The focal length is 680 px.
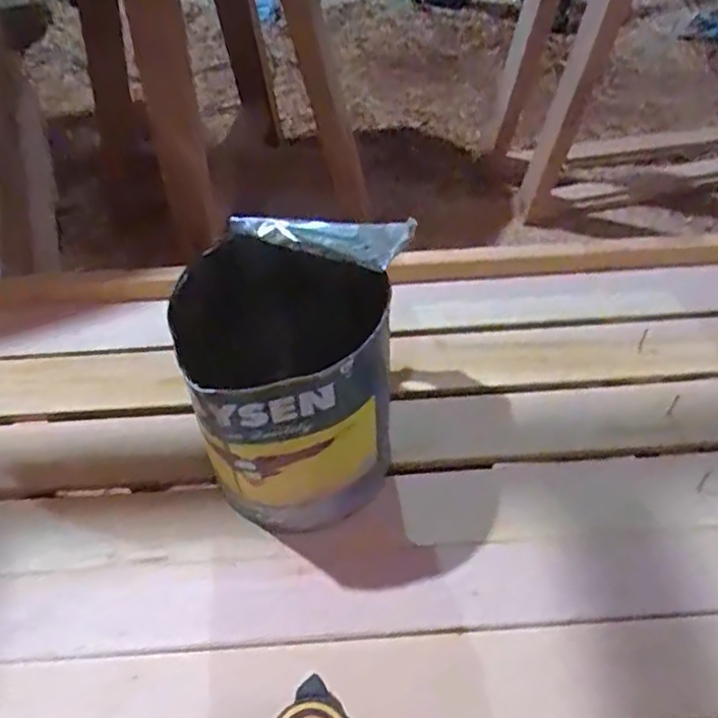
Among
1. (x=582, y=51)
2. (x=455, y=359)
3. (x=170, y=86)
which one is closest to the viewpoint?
(x=455, y=359)

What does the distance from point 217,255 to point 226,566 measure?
254 millimetres

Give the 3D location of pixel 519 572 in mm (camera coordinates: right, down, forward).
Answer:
(130, 173, 555)

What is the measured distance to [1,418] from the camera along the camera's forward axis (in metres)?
0.669

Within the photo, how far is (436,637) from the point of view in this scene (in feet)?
1.721

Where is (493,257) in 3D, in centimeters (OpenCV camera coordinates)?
(14.9, -11.2, 75.4)

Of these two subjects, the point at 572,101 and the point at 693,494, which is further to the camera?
the point at 572,101

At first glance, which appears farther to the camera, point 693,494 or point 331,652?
point 693,494

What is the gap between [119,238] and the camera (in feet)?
4.034

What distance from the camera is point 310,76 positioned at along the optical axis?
102.1cm

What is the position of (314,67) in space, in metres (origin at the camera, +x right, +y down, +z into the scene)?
(-0.066, -0.433, 1.014)

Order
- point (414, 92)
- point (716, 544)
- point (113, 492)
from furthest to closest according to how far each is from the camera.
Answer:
point (414, 92) → point (113, 492) → point (716, 544)

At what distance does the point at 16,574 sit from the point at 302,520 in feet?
0.780

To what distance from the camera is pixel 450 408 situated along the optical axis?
653 millimetres

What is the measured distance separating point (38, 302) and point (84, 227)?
529 millimetres

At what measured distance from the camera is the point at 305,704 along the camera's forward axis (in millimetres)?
469

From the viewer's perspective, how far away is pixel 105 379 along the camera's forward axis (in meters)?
0.693

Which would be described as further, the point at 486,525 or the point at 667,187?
the point at 667,187

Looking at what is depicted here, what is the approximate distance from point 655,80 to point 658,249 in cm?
100.8

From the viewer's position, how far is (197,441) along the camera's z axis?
64.0 centimetres

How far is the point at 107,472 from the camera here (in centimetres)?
63.5

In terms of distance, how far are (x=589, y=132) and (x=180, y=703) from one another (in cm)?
115.5

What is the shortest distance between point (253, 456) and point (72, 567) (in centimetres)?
20.2
